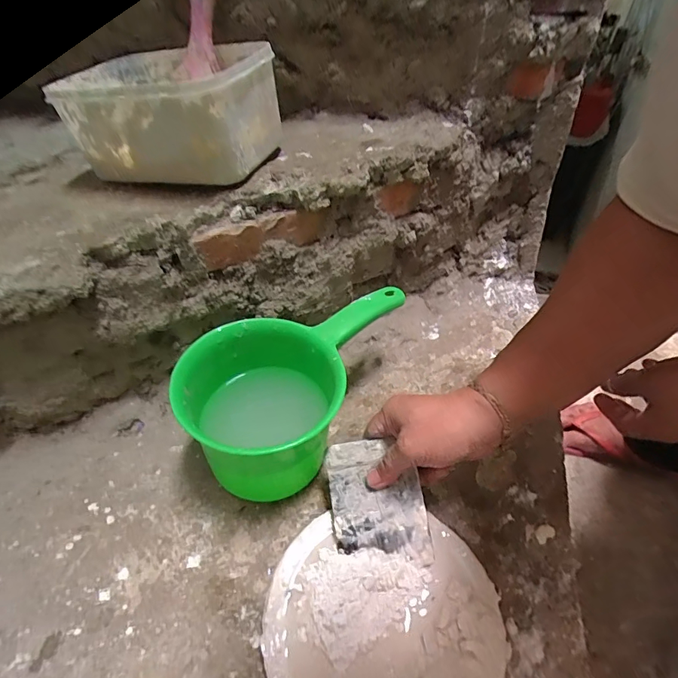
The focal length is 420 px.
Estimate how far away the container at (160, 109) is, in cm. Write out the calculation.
Endpoints: (47, 102), (275, 81)
Real size: about 23.2 cm
Apparent size = sqrt((275 - 47)^2 + (102 - 81)^2) = 229 px
Depth = focal length * real size / apparent size = 420 * 23.2 / 229 = 42.6 cm
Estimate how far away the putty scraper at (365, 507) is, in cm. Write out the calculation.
Endpoints: (381, 439), (382, 550)
Real size: about 9.7 cm
Apparent size = sqrt((382 - 381)^2 + (550 - 439)^2) = 111 px
Depth = focal length * real size / apparent size = 420 * 9.7 / 111 = 36.7 cm
